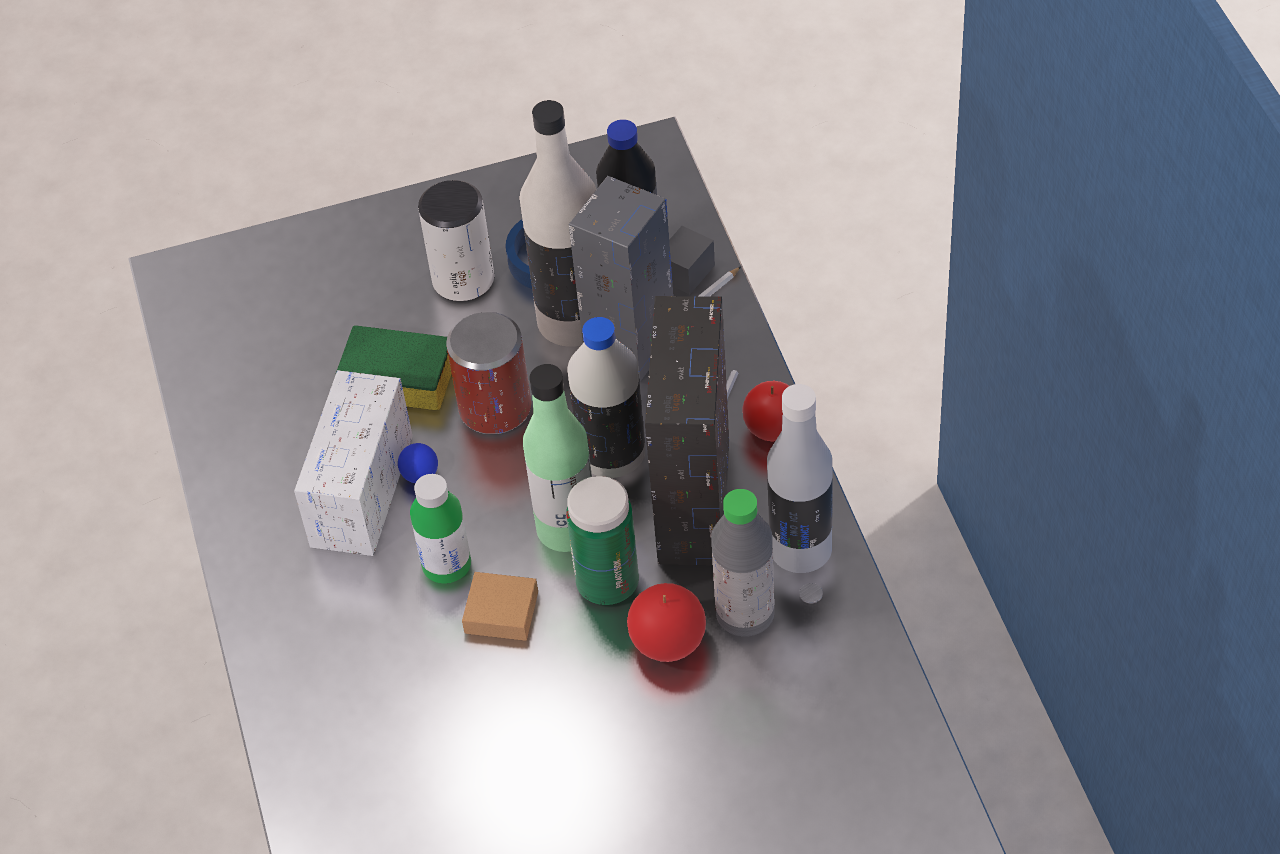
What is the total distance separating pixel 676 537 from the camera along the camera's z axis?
7.718ft

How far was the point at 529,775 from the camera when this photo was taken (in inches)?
88.80

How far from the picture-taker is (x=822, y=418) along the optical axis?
356.6 centimetres

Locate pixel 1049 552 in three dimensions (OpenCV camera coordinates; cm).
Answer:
(49.9, 15.3, 303.5)

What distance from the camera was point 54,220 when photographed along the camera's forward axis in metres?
3.897

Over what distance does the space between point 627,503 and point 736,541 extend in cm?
11.2

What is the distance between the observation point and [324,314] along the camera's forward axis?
2.612 m

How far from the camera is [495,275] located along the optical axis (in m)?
2.632

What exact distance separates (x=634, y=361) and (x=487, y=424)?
0.194 m

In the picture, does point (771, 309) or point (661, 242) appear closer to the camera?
point (661, 242)

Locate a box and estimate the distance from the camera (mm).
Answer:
(353, 463), 2369 mm

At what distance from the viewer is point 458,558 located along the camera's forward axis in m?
2.369

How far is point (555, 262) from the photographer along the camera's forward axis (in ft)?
8.083

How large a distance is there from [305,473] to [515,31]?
1.873 meters

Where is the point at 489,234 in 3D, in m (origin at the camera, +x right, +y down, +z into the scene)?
(-0.161, -0.206, 2.668)

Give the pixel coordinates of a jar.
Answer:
(602,540)

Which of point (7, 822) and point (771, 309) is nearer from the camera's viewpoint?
point (7, 822)

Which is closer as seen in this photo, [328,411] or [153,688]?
[328,411]

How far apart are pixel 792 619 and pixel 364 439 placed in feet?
1.453
